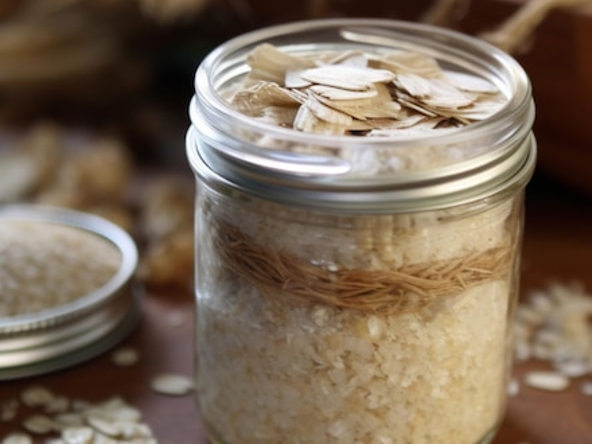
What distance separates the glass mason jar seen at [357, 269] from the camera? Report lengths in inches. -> Roughly 14.1 inches
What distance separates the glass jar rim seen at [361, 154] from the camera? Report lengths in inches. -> Roughly 13.9 inches
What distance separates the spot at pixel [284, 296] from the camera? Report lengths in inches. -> Roughly 14.3 inches
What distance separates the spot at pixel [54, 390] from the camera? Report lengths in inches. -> Roughly 16.9 inches
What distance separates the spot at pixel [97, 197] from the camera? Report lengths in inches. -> Roughly 20.7 inches
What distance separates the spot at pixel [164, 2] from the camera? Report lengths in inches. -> Roughly 20.6 inches
